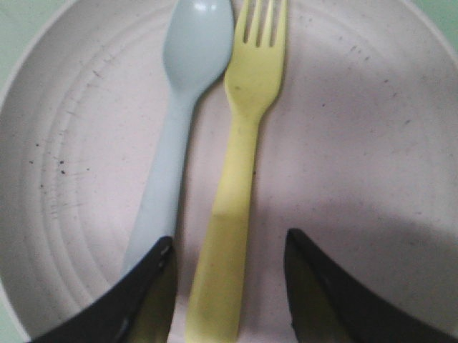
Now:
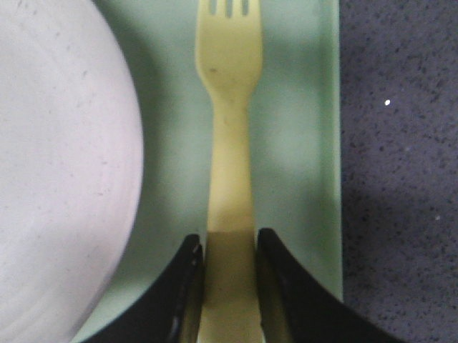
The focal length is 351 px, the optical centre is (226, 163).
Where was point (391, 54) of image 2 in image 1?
out of view
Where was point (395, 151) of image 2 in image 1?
out of view
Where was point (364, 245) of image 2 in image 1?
out of view
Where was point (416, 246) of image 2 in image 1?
out of view
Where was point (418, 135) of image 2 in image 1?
out of view
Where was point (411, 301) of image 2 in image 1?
out of view
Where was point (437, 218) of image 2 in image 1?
out of view
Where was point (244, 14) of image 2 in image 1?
moved
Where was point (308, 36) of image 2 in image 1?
out of view
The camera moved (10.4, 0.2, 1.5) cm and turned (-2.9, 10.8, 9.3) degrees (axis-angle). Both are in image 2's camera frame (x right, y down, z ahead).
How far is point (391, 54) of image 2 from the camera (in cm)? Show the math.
In image 1: out of view, so can't triangulate
Estimated depth ≈ 17.7 cm
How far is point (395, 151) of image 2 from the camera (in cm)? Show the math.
In image 1: out of view, so can't triangulate
Estimated depth ≈ 17.3 cm
